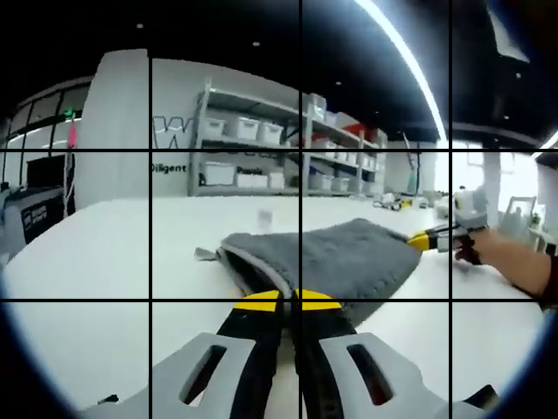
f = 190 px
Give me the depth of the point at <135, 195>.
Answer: about 1.81 metres
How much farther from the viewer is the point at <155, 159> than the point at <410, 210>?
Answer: about 0.92 metres
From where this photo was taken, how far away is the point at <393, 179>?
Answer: about 5.11 metres
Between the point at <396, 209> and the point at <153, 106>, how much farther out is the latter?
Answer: about 0.77 metres
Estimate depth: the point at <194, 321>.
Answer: about 0.12 metres
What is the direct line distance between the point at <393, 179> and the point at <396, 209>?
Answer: about 5.18 metres
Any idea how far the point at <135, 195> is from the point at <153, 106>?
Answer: about 1.18 metres
